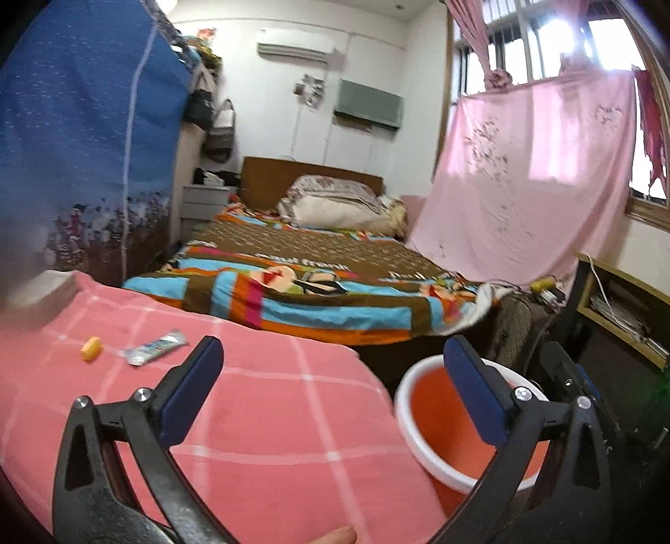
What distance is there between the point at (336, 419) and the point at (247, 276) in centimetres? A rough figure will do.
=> 50
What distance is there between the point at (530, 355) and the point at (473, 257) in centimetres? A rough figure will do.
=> 81
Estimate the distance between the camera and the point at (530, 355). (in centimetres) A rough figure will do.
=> 57
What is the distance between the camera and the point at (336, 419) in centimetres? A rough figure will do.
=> 21
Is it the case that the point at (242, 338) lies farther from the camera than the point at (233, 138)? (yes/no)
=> no
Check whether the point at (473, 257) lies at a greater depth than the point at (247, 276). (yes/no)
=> yes
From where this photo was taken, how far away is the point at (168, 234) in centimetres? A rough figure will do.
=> 157
